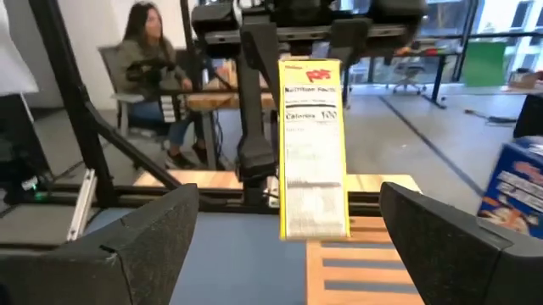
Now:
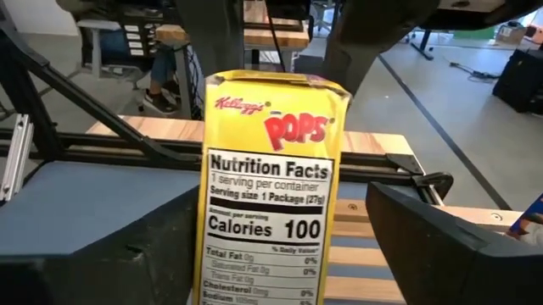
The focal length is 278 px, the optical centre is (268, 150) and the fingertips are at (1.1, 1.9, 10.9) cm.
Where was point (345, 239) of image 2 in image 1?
[363, 244]
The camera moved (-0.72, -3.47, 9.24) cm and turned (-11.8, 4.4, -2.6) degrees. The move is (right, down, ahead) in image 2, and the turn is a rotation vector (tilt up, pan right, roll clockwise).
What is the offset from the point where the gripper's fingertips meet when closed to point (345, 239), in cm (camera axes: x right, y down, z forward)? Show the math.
In image 1: (363, 244)
Lens distortion: small
With the camera's turn undone = (363, 244) rotated by (11.8, -4.4, 2.6) degrees = (333, 186)
Disparity in y = 186 - 239 = -53 px
Pixels from centre = 186 - 150 = 36 px
Depth = (focal length · move down - pixels from centre · move ahead) / disparity = (278 · (-3.47) - 36 · 9.24) / (-53) = (-964.66 - 332.64) / (-53) = -1297.3 / (-53) = 24.5 cm
Right of the camera = (x - centre x) · depth / focal length = (345 - 268) · 24.5 / 278 = 6.8 cm
Down from the camera = (y - centre y) · depth / focal length = (239 - 150) · 24.5 / 278 = 7.8 cm
From the fingertips = (right, down, depth) - fingertips = (6.8, 7.8, 24.5) - (1.1, 1.9, 10.9) = (5.7, 5.9, 13.6) cm
Between the fingers? no
